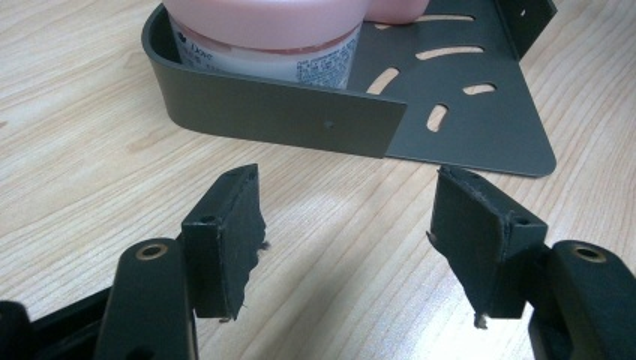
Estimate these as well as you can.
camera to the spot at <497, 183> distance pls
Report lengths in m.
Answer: It's about 0.174 m away.
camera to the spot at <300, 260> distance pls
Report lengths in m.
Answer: It's about 0.139 m away.
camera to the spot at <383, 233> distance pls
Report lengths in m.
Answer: It's about 0.150 m away.
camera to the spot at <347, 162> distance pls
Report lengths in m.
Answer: It's about 0.170 m away.
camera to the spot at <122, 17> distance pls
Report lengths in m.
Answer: It's about 0.213 m away.
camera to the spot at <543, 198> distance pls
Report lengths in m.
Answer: It's about 0.172 m away.
